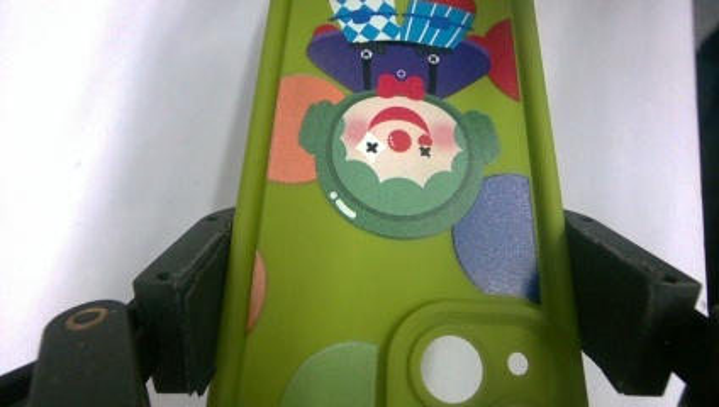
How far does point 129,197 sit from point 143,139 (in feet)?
0.080

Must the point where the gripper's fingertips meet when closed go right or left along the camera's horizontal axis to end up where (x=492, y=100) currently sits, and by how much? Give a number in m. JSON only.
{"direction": "right", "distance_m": 0.021}

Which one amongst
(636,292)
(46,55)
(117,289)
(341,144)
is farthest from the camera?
(46,55)

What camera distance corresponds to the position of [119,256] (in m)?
0.135

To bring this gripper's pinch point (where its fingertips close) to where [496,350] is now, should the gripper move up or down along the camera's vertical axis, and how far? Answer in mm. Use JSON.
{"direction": "down", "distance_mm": 21}

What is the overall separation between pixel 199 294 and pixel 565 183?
0.147 meters

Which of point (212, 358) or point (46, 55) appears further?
point (46, 55)

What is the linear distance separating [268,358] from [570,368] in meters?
0.056

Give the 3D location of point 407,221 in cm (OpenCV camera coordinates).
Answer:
(1.0, 0.4, 7.6)

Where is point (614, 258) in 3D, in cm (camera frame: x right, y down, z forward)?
(4.5, 1.0, 6.4)

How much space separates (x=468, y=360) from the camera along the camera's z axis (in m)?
0.067

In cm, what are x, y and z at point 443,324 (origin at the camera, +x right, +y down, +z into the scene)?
(1.6, 2.3, 6.9)

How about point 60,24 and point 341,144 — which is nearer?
point 341,144

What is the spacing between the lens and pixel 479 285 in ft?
0.237

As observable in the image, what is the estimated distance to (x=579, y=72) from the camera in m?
0.167

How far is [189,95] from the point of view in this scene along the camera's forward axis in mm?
153

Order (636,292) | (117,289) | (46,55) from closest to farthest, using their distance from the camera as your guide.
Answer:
1. (636,292)
2. (117,289)
3. (46,55)

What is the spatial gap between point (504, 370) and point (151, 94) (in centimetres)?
16.1

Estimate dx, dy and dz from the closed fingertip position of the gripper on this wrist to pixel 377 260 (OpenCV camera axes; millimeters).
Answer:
(-7, 5, -39)

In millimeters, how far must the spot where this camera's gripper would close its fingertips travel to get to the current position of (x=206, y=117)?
93

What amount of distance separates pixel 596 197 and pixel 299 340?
14.0cm

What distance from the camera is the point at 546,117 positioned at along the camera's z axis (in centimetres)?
8.2

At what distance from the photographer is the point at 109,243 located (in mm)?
136

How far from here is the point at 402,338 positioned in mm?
68

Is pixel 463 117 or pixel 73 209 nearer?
pixel 463 117

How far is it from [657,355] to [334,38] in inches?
3.54

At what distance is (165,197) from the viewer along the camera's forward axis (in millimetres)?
142
